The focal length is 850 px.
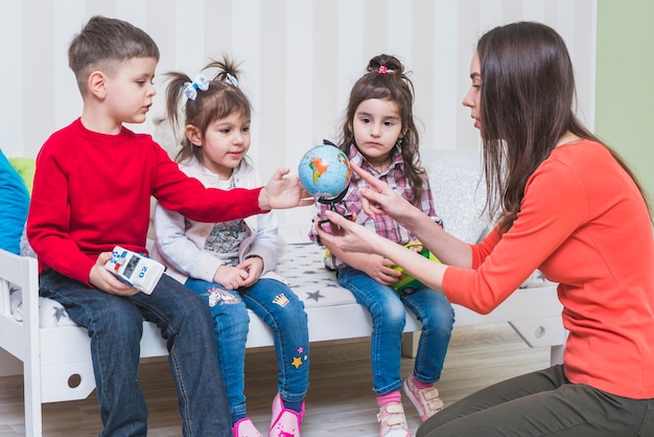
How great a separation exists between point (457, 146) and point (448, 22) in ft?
1.62

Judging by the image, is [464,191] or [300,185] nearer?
[300,185]

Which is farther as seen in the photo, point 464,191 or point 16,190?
point 464,191

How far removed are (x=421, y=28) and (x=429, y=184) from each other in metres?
1.02

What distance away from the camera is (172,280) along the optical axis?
196cm

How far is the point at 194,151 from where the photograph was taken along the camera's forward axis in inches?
87.0

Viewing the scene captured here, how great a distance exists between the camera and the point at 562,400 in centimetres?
142

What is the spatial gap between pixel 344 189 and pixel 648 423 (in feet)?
2.61

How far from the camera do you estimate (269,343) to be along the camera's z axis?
2.04 m

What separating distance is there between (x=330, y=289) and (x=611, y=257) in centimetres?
88

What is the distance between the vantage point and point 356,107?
228 cm

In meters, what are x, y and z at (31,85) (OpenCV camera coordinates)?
(-0.94, -0.42, 2.72)

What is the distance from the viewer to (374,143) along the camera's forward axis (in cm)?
224

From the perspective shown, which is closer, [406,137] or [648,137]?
[406,137]

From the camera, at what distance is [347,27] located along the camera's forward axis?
10.4ft

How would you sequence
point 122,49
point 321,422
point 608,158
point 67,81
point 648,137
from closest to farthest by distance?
1. point 608,158
2. point 122,49
3. point 321,422
4. point 67,81
5. point 648,137

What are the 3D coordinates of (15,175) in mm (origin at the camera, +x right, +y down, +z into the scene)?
(-831, -116, 2275)

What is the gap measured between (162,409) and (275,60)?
1320mm

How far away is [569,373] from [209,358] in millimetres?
756

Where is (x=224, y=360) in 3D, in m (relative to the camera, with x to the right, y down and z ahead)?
(-0.24, 0.32, 1.95)

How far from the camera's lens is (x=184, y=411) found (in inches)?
71.9

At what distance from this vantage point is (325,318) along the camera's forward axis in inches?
83.1

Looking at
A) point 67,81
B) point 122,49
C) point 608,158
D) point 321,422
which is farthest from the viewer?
point 67,81
